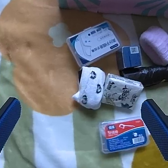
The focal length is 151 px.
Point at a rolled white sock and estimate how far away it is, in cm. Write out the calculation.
Pixel: (90, 88)
Edges: (84, 107), (97, 67)
Size in the image = √((97 − 84)² + (107 − 67)²) = 42 px
True size ≈ 7.0 cm
Depth = focal length × true size / size in the image = 151 × 7.0 / 42 = 25.2 cm
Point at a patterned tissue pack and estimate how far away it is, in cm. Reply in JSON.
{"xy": [122, 93], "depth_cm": 25.1}
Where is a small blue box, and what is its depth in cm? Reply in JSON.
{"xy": [129, 57], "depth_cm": 26.4}
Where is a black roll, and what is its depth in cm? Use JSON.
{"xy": [155, 72], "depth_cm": 26.6}
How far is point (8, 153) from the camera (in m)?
0.237
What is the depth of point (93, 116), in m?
0.263
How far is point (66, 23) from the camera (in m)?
0.296
